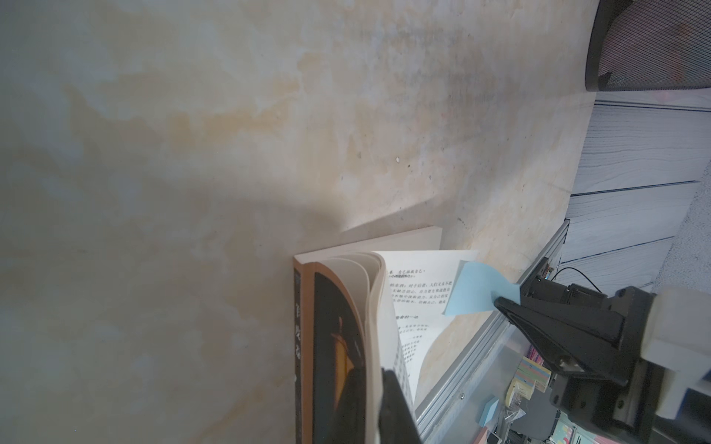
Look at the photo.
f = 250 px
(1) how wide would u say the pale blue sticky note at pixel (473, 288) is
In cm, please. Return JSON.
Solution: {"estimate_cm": 4.2}
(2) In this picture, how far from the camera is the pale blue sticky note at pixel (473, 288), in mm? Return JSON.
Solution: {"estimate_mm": 208}
